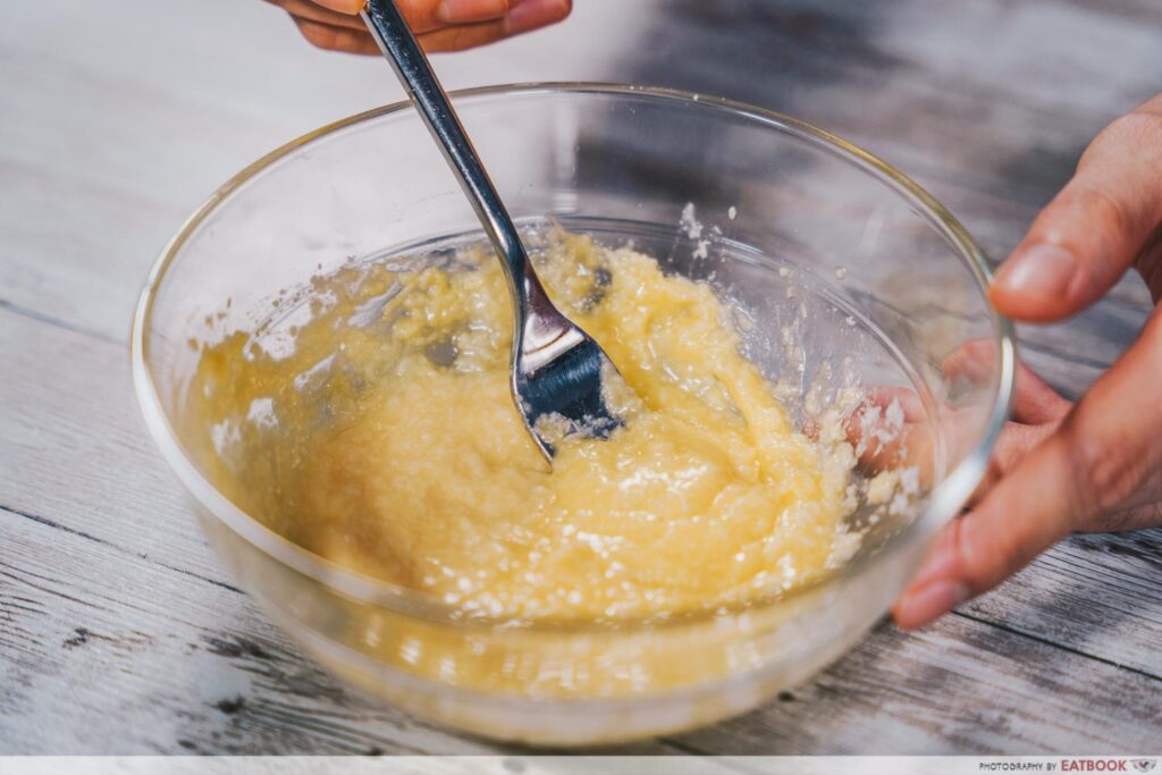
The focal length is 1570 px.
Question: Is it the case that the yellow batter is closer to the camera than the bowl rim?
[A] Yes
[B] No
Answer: [B] No

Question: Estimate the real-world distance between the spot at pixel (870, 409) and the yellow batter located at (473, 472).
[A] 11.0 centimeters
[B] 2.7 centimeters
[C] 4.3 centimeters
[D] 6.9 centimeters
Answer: [A] 11.0 centimeters

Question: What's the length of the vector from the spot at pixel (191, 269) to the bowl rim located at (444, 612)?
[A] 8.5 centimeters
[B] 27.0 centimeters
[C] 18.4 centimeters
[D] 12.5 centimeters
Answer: [D] 12.5 centimeters

